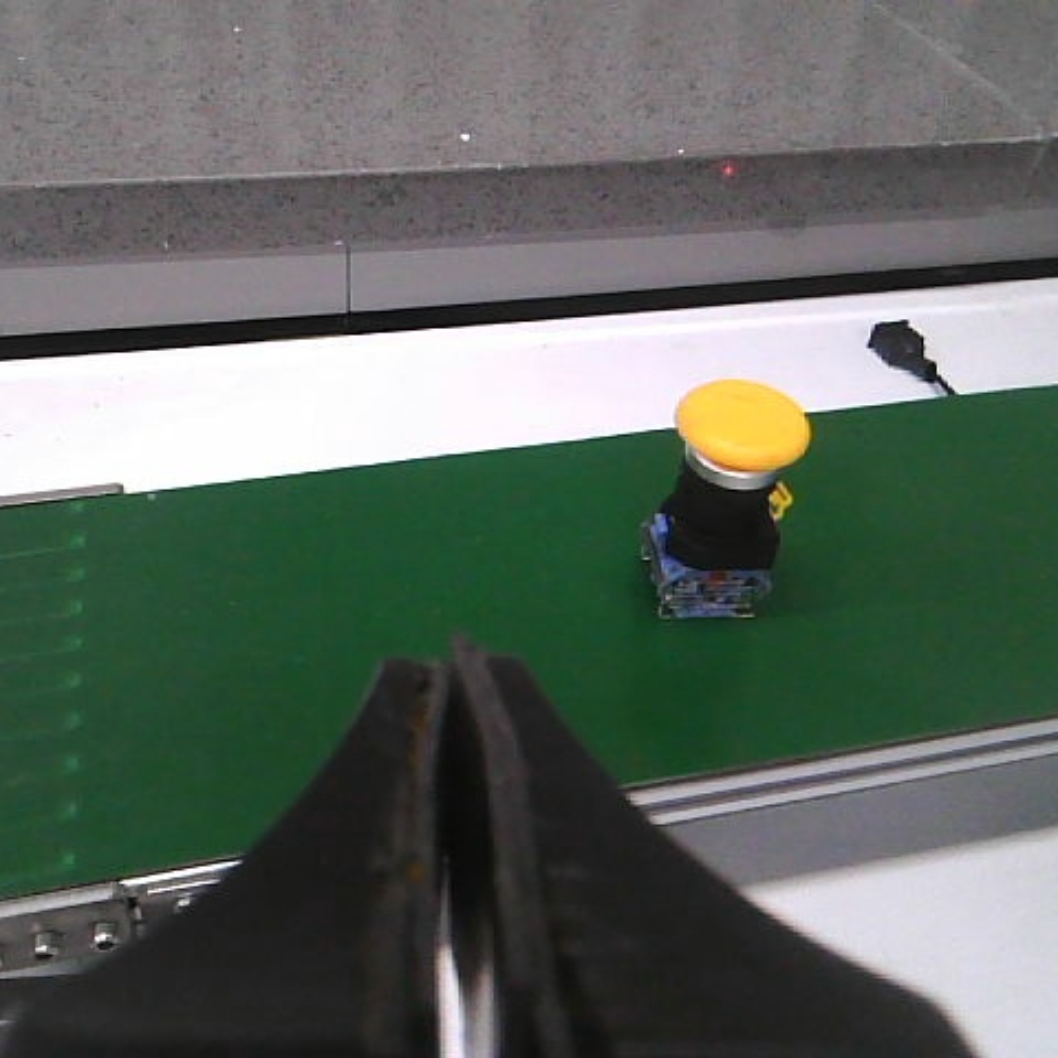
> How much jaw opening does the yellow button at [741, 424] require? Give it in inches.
1.4 inches.
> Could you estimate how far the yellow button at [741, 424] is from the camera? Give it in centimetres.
30.9 centimetres.
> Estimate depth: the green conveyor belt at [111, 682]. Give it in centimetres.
32.9 centimetres.
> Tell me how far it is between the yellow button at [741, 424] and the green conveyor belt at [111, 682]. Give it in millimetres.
202 millimetres.
